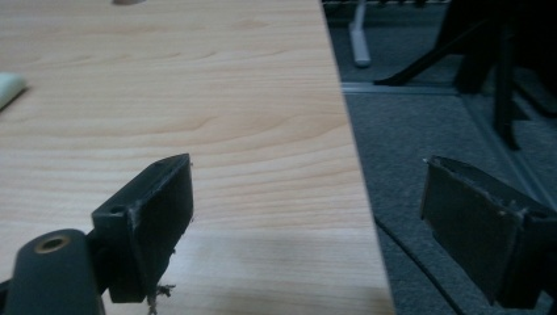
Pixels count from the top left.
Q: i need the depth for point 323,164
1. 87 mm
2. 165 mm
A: 2
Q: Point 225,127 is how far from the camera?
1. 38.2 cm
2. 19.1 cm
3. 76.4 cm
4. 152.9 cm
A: 2
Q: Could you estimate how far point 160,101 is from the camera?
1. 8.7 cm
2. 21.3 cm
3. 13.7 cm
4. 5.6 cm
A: 2
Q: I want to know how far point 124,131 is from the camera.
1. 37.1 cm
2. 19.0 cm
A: 2
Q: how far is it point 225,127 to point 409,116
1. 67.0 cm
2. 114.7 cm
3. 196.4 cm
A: 2
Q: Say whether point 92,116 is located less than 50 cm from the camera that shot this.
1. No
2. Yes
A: 2
